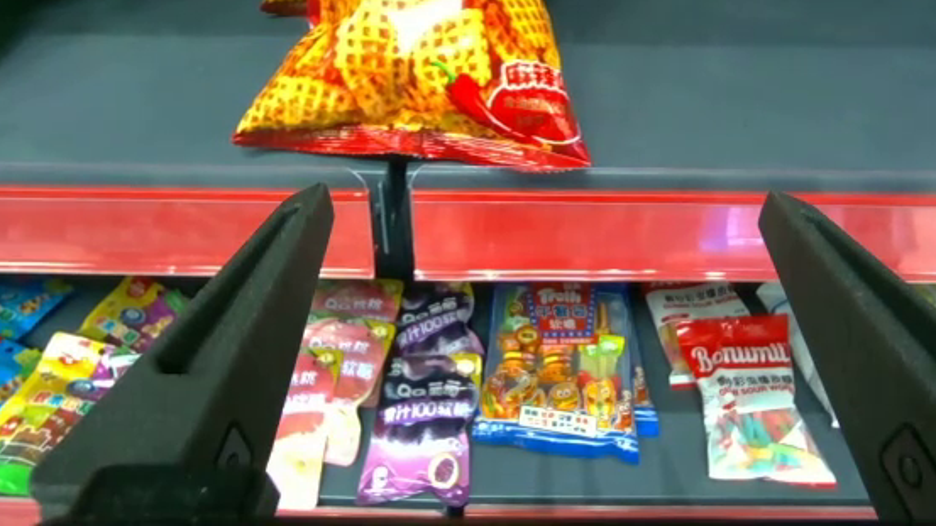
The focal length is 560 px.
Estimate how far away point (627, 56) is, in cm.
31.6
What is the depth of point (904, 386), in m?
0.078
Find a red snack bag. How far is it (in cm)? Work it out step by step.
Pixel: (737, 350)
Opposite edges: (735, 319), (772, 478)
Size in pixels = sqrt((772 - 735)^2 + (478 - 319)^2) = 163 px
Real size ≈ 17.3 cm
Distance from the camera = focal length * real size / size in pixels = 560 * 17.3 / 163 = 59.4 cm
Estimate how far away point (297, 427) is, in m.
0.550
